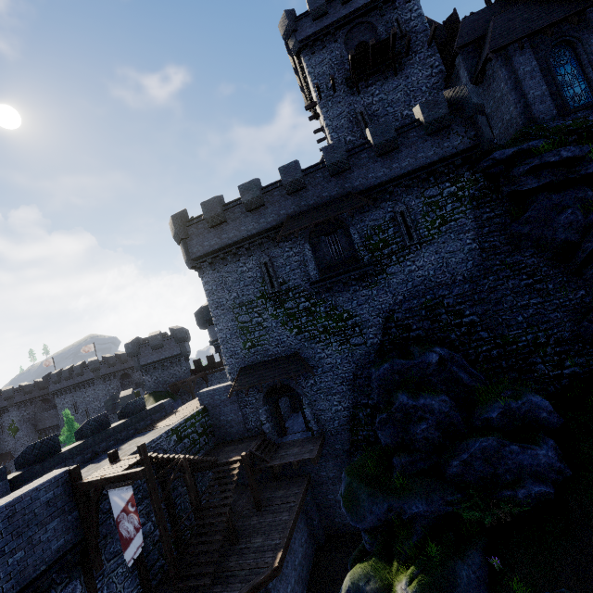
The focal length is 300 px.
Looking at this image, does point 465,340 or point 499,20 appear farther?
point 499,20

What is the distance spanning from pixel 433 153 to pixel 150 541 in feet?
83.6

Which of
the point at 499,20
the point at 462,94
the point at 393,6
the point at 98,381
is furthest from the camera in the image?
the point at 98,381

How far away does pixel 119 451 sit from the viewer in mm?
15945

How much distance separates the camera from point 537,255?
1602 centimetres

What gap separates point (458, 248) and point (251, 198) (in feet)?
43.6

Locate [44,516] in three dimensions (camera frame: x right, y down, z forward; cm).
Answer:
(-891, 777, 1047)

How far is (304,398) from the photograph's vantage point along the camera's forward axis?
19625 millimetres

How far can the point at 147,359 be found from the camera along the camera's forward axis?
36.2 m

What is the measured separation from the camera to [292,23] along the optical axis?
82.0 feet

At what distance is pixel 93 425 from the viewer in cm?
1727

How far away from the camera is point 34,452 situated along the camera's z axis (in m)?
14.3

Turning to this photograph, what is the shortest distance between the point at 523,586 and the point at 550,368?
31.7 ft

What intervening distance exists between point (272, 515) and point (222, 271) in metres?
15.3

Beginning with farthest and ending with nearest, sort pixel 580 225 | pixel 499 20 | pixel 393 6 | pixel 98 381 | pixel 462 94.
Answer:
pixel 98 381, pixel 393 6, pixel 499 20, pixel 462 94, pixel 580 225

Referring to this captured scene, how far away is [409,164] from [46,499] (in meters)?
23.1

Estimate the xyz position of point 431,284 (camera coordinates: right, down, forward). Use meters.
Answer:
(8.12, -0.70, 17.86)

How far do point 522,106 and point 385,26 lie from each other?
565 inches

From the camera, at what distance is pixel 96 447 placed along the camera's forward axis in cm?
1680

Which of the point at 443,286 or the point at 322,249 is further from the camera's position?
the point at 322,249

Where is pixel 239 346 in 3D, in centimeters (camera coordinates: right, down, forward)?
(-403, 351, 2097)

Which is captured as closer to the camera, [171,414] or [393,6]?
[171,414]

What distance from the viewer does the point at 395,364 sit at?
16125mm
